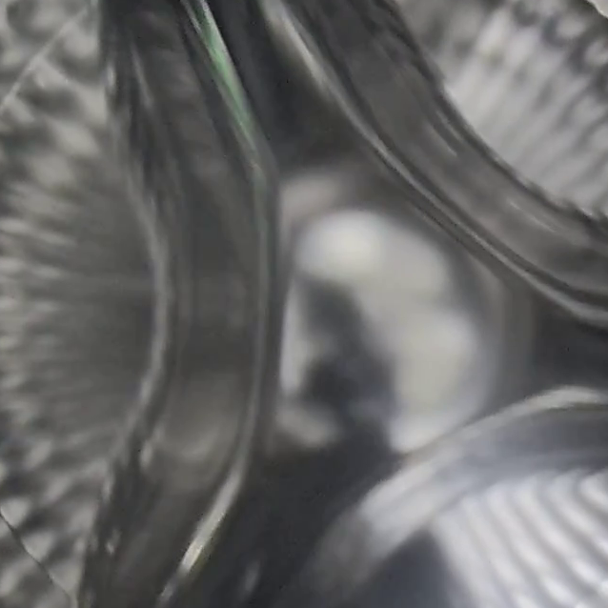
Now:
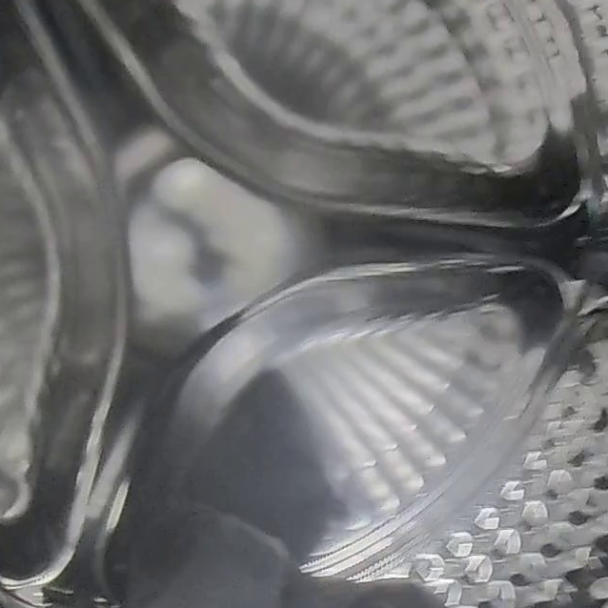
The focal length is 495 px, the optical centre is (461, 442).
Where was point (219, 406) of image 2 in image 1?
[367, 562]
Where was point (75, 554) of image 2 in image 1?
out of view
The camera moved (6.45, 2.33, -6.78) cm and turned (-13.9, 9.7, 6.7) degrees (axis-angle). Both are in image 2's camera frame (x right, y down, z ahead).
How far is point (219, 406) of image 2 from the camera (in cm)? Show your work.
In image 1: (367, 562)
Lens distortion: too large to triangulate
Depth by eye ~ 25.9 cm
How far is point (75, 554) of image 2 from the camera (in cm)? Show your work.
In image 1: out of view, so can't triangulate
Depth by eye ~ 25.0 cm
